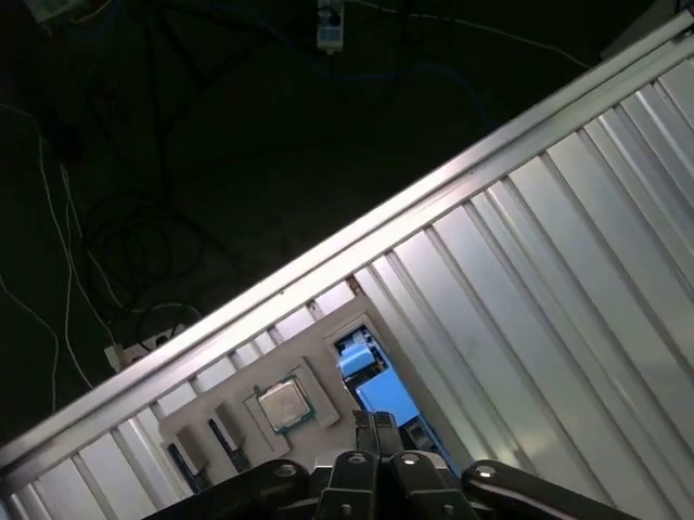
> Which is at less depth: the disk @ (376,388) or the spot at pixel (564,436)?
disk @ (376,388)
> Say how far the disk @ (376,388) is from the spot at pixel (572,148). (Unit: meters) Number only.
0.294
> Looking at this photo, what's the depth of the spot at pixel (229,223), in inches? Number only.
47.6
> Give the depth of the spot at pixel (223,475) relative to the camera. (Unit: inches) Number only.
13.6
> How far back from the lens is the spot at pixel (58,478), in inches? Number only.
14.1
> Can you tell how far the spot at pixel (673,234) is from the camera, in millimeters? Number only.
367
